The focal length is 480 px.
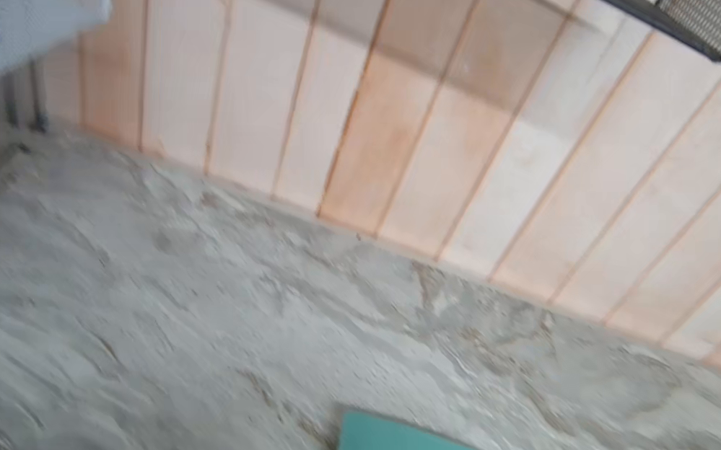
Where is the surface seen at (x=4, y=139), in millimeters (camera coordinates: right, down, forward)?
(-302, -64, 421)

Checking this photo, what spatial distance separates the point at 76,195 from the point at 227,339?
17.7 centimetres

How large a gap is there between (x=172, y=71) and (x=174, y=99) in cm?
2.4

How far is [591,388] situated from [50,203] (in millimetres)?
486

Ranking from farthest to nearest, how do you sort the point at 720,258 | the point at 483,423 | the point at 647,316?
the point at 647,316
the point at 720,258
the point at 483,423

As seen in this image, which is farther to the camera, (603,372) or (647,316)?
(647,316)

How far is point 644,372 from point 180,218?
0.473 metres

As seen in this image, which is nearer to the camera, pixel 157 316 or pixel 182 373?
pixel 182 373

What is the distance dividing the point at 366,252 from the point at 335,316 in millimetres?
89

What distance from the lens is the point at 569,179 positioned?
1.563ft

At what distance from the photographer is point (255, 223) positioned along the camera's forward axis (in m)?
0.448

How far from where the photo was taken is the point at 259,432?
0.977ft

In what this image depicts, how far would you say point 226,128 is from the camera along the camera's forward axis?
1.572ft

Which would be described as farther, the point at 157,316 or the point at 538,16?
the point at 538,16

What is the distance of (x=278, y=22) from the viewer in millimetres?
430

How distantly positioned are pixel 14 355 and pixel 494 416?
33.6 centimetres

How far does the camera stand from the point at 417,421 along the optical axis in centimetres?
34.5

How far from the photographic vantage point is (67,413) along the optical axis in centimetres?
26.8

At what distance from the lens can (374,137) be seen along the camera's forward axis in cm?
47.2

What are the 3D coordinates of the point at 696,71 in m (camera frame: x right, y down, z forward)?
(0.278, -0.115, 0.423)

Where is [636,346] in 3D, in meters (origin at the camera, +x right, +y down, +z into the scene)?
(0.297, 0.125, 0.512)

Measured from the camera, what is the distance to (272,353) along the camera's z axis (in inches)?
13.68

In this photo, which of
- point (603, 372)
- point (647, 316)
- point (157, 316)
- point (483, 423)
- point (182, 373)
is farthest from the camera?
point (647, 316)
